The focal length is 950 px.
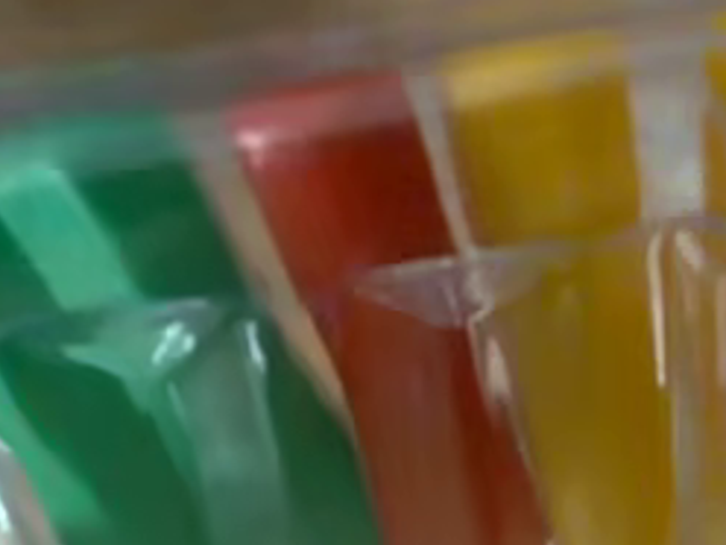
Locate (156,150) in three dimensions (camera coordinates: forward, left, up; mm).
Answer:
(172, 35, 21)

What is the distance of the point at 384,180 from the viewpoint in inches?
6.66

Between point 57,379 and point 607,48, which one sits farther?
point 57,379

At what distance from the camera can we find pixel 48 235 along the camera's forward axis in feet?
0.586

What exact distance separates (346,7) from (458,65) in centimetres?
2.1

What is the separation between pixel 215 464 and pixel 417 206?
0.062m

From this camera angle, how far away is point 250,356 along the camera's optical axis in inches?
6.97

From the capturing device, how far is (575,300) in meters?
0.174

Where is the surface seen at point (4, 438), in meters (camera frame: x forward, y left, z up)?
(0.191, 0.068, -0.032)

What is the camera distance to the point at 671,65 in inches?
6.33

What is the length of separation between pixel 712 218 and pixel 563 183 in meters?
0.030

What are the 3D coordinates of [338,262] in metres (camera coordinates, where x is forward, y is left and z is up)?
(0.173, 0.004, 0.002)

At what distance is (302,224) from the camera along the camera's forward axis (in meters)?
0.172

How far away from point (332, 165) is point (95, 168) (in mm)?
42

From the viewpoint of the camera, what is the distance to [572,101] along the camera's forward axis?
0.163m

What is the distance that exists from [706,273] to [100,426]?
118 millimetres

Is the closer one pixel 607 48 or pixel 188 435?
pixel 607 48

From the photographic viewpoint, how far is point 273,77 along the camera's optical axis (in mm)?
168

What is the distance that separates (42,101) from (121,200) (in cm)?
2.1

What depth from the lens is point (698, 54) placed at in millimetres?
160
